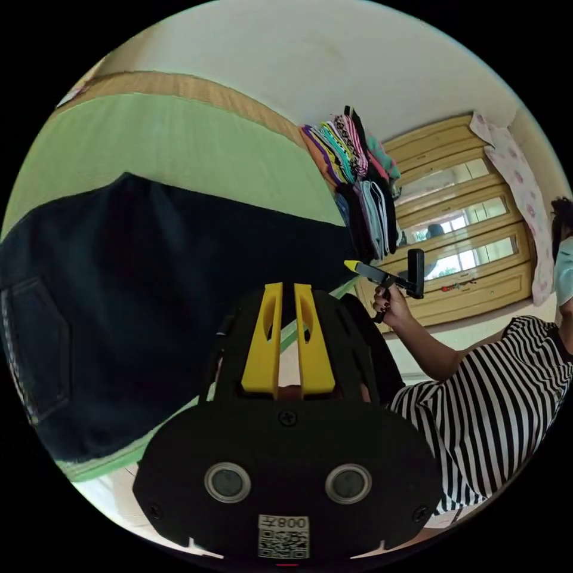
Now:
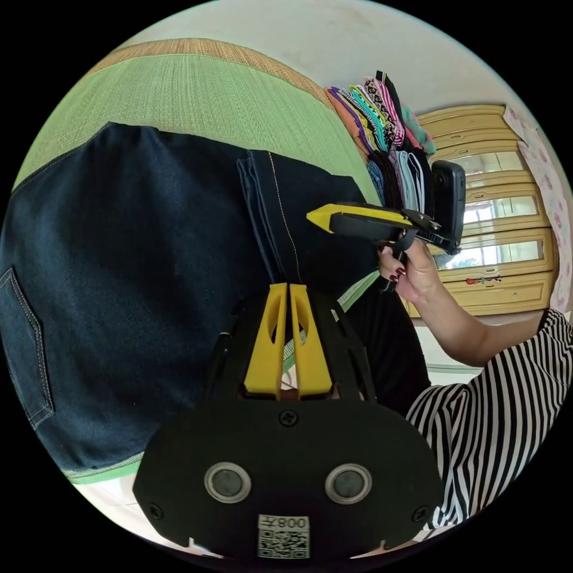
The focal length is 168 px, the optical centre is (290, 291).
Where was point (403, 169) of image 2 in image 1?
[367, 197]
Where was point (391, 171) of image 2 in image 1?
[356, 200]
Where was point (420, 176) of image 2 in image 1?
[382, 202]
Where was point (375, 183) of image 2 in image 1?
[342, 213]
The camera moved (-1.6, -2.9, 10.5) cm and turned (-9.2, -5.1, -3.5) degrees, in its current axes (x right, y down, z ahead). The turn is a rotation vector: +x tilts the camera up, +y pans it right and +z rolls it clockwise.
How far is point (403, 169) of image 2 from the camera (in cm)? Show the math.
Match in image 1: (367, 197)
Lens distortion: too large to triangulate
Depth by eye ≈ 58.1 cm
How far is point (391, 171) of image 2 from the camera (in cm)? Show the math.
Match in image 1: (356, 200)
Lens distortion: too large to triangulate
Depth by eye ≈ 61.5 cm
